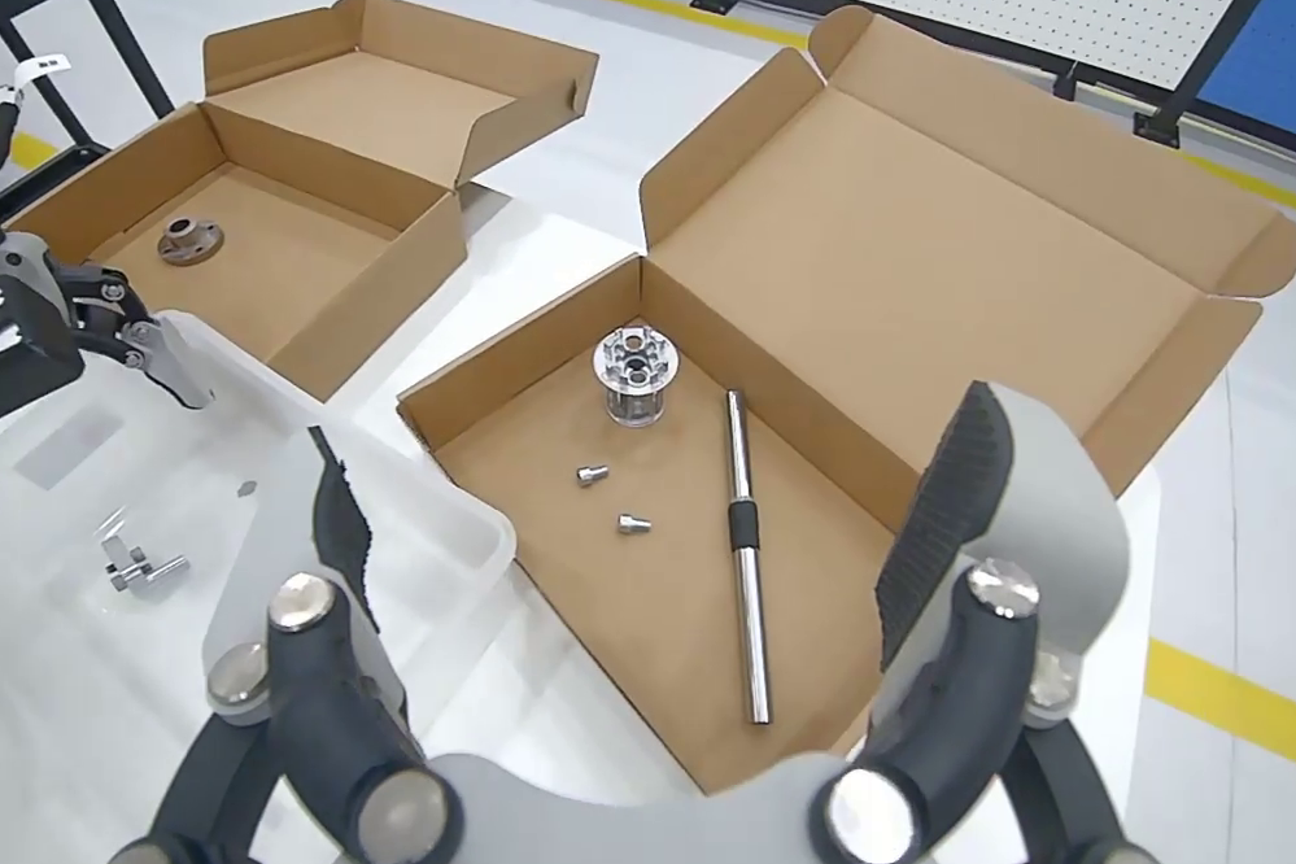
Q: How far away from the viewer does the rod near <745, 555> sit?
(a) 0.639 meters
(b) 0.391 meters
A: b
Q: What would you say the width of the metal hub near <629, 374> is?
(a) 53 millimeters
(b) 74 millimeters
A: a
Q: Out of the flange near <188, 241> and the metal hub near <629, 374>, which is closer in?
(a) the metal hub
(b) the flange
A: a
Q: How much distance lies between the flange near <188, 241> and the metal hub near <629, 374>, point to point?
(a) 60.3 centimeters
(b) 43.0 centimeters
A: b
